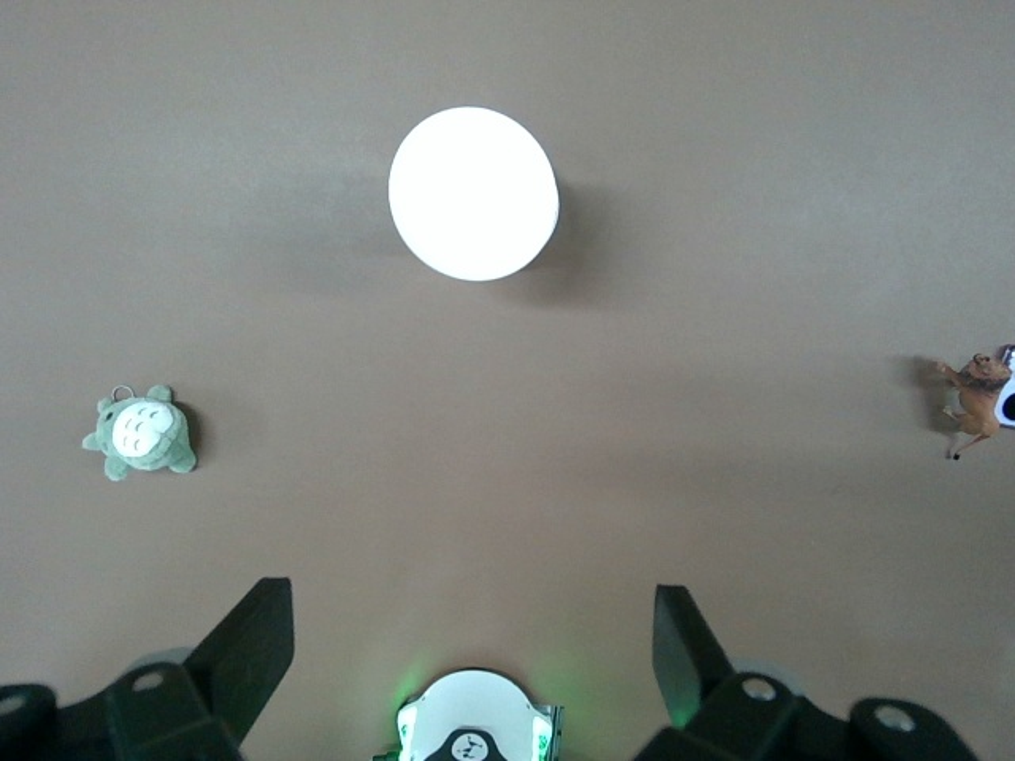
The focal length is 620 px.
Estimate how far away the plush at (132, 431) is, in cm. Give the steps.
True size ≈ 11.0 cm
Endpoints: (85, 438), (185, 425)
Apparent size = √((185 − 85)² + (438 − 425)²) = 101 px
Depth = focal length × true size / apparent size = 620 × 11.0 / 101 = 67.5 cm
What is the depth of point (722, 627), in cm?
72.4
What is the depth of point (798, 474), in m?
0.685
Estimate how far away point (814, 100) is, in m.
0.607
